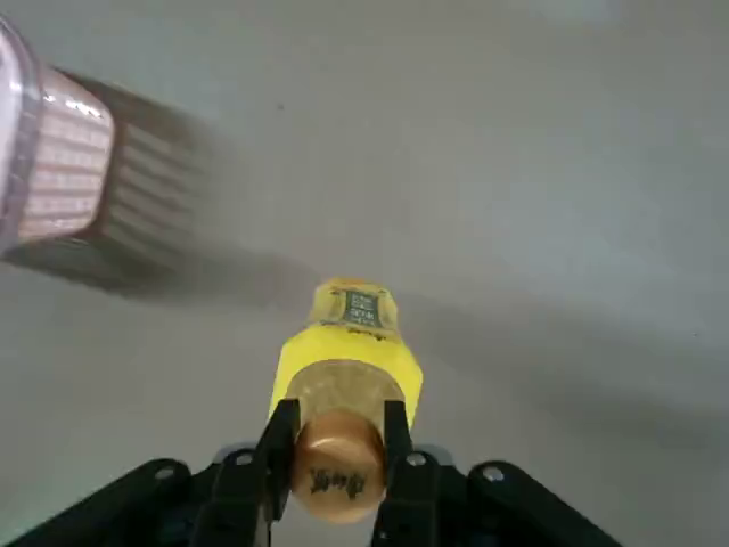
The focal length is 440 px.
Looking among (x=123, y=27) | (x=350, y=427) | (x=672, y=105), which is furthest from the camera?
(x=672, y=105)

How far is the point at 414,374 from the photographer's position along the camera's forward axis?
183mm

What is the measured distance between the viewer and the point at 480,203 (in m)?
0.507

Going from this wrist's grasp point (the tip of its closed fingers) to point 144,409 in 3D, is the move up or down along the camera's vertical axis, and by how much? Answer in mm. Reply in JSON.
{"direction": "down", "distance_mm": 105}

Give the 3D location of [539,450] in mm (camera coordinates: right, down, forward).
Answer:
(220, 218, 560)

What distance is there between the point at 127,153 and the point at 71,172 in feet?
0.316

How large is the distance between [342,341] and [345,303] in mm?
60

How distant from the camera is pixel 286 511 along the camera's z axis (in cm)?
55.3

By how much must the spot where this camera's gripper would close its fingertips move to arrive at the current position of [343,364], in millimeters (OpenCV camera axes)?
(0, -19, 8)

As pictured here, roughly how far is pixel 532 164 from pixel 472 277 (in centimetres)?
14.6

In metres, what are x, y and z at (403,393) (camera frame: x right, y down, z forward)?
(0.014, 0.044, 0.170)

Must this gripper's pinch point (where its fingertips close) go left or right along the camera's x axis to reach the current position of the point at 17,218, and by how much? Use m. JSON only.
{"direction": "left", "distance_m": 0.252}

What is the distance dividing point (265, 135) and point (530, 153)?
0.976 feet

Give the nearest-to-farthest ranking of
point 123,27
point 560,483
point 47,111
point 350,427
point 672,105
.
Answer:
point 350,427, point 47,111, point 123,27, point 672,105, point 560,483

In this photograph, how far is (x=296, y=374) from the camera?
0.166 metres

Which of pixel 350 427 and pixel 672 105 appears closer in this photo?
pixel 350 427

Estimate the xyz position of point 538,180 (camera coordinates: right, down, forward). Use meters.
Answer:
(0.198, -0.114, 0.507)

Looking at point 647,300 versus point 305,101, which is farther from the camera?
point 647,300

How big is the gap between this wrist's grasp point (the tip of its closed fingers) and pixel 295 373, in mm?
27

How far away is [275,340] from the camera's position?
52.0 cm

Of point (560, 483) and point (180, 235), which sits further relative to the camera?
point (560, 483)

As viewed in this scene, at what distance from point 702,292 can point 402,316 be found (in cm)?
37.1

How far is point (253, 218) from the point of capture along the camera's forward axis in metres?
0.497

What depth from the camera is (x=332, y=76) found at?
18.82 inches

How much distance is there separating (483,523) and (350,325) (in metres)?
0.106

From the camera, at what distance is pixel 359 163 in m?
0.494

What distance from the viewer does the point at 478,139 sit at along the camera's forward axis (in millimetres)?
496
